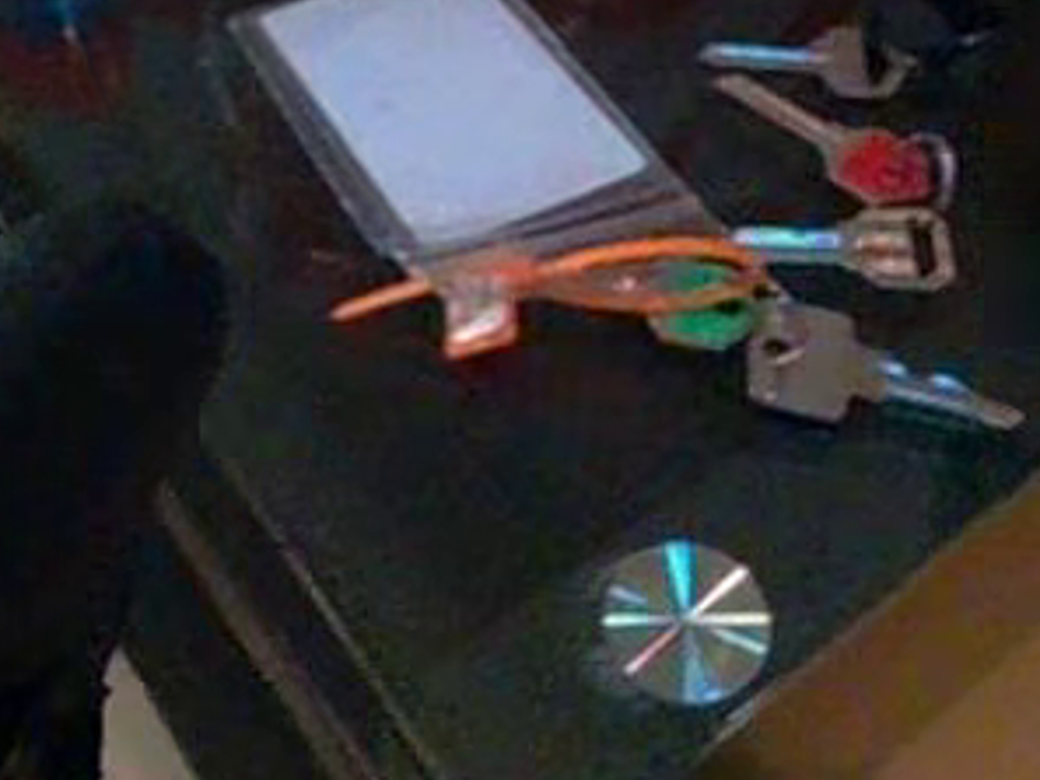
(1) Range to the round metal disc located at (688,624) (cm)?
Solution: 26.5 centimeters.
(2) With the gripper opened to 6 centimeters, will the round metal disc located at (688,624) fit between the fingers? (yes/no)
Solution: Yes.
